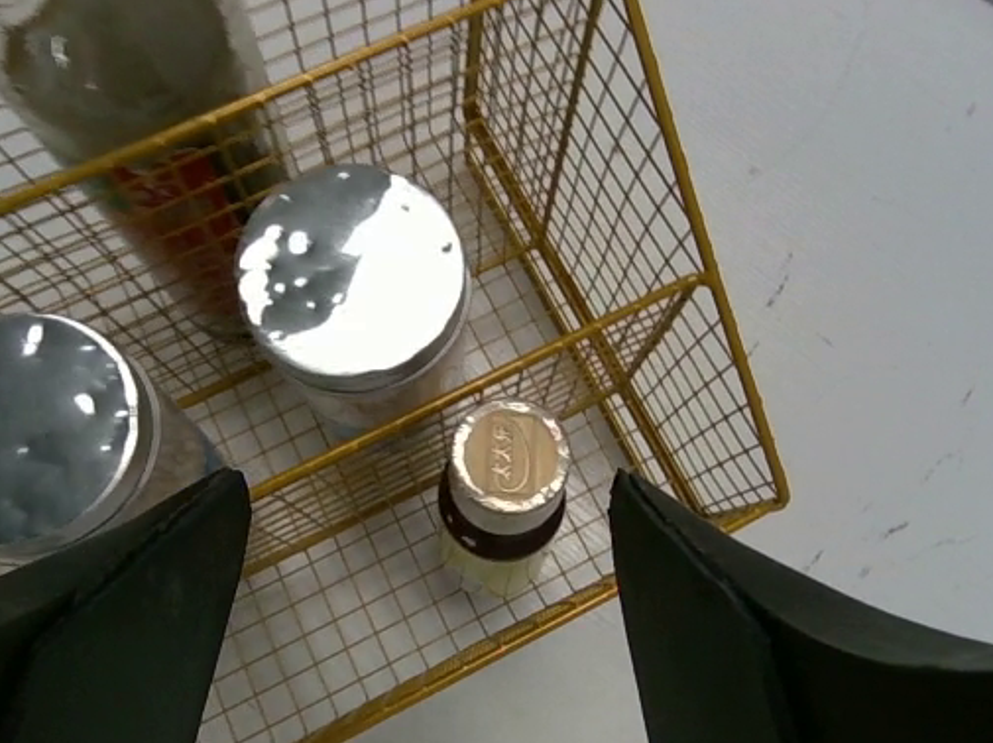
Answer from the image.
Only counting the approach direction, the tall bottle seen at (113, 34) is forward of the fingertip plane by 87 millimetres.
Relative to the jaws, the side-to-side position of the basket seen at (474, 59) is 11 millimetres right.
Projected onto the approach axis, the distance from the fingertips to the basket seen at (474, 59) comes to 240 millimetres.
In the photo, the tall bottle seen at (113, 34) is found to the left of the gripper.
